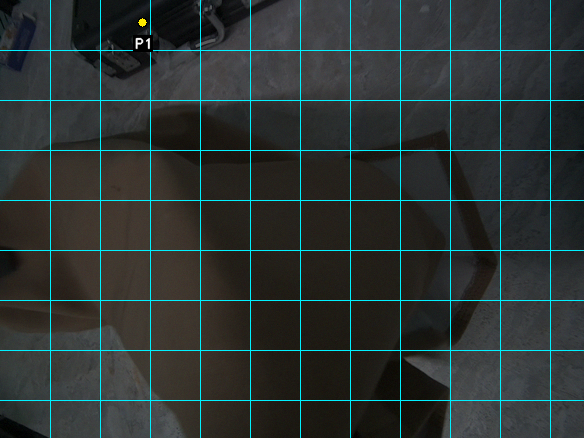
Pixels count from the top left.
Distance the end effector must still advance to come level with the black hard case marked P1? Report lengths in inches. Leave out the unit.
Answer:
11.5
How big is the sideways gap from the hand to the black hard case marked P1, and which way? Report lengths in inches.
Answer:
7.6 to the left
